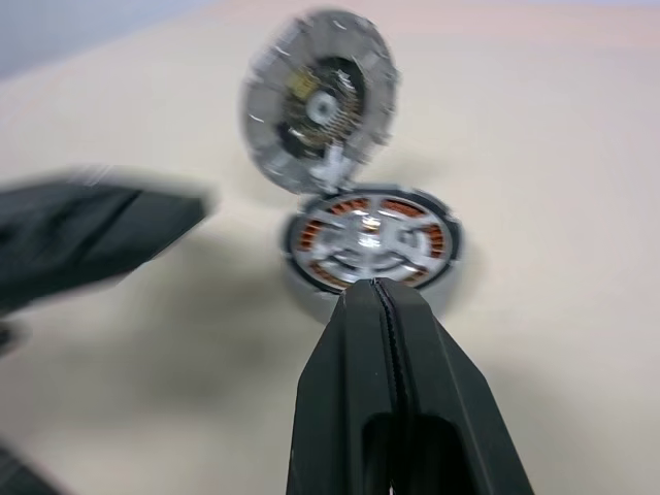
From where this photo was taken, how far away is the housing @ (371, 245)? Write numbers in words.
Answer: Eight inches
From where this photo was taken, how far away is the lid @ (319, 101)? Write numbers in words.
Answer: Eight inches
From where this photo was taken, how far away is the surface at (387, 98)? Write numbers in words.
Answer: Nine inches
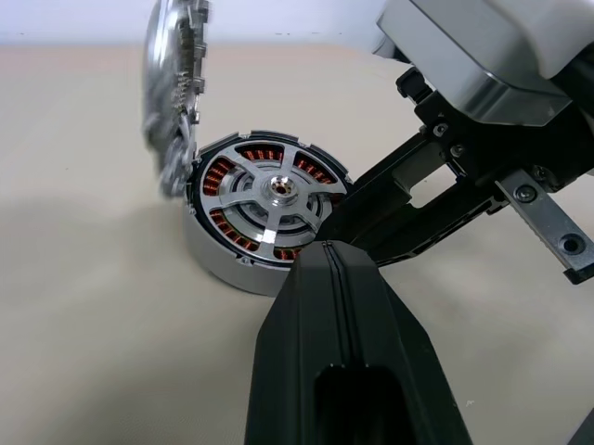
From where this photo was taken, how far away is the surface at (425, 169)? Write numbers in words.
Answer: Six inches
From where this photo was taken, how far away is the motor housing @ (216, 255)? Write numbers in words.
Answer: Six inches
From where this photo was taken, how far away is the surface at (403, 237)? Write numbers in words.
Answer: Six inches
